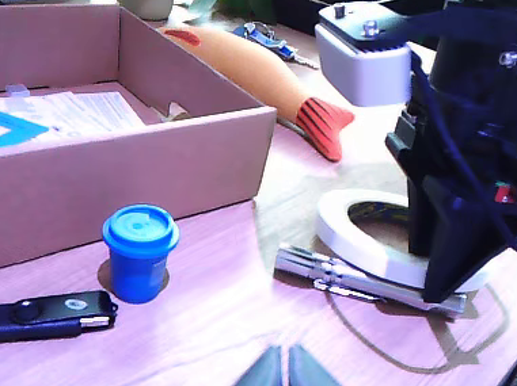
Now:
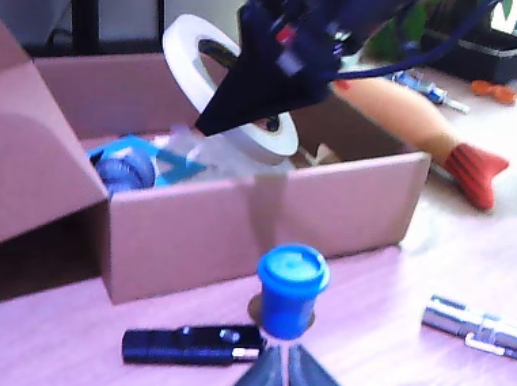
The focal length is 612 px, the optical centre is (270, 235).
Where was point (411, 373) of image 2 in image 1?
[265, 323]
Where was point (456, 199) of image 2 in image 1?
[306, 153]
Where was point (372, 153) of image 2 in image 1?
[222, 109]
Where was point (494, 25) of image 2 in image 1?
out of view
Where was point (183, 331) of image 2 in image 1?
[23, 304]
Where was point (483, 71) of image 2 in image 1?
hidden
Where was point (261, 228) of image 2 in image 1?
[105, 190]
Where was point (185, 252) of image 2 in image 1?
[21, 220]
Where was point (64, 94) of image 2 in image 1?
out of view
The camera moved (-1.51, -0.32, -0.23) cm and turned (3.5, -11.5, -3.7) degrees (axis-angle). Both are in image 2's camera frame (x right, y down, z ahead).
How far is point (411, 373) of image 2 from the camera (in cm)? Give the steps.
Match in image 1: (265, 323)
Lens distortion: small
Without the rotation = (265, 323) rotated by (-3.5, 11.5, 3.7) degrees = (383, 367)
Parallax in x = 383 - 411 = -28 px
Pixels from centre = 383 - 270 = 113 px
Depth = (focal length × move right - pixels from centre × move ahead) / parallax = (612 × (-1.51) - 113 × (-0.23)) / (-28) = (-924.12 - (-25.99)) / (-28) = -898.13 / (-28) = 32.1 cm
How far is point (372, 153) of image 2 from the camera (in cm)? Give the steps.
Match in image 1: (222, 109)
Lens distortion: small
Without the rotation = (222, 109) rotated by (-3.5, 11.5, 3.7) degrees = (352, 148)
Parallax in x = 352 - 372 = -20 px
Pixels from centre = 352 - 270 = 82 px
Depth = (focal length × move right - pixels from centre × move ahead) / parallax = (612 × (-1.51) - 82 × (-0.23)) / (-20) = (-924.12 - (-18.86)) / (-20) = -905.26 / (-20) = 45.3 cm
